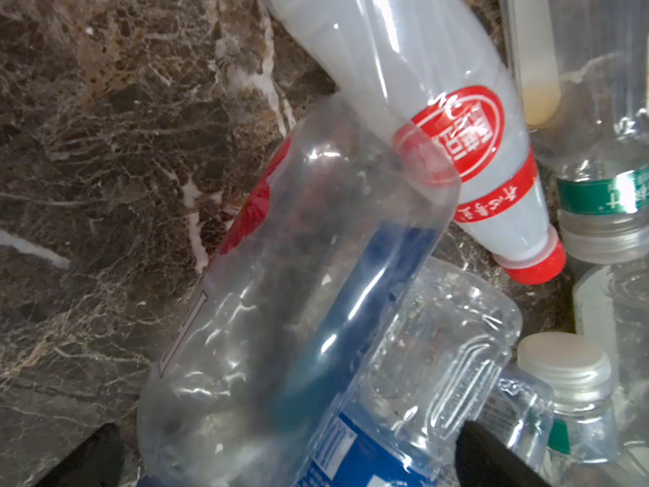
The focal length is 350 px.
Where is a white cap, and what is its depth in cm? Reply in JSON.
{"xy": [568, 360], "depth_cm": 18.0}
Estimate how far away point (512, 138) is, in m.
0.14
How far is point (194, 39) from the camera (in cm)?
15.0
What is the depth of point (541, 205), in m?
0.16
